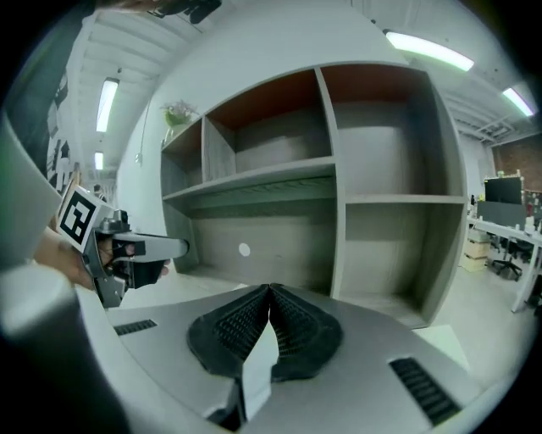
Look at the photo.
[INFO] the spot at pixel x=312, y=225 z distance from camera (m): 0.340
[INFO] 3D distance between the spot at pixel x=205, y=209 and the spot at pixel x=243, y=255 (m): 0.250
[INFO] the spot at pixel x=181, y=124 to the spot at pixel x=317, y=183 dist (m): 0.560
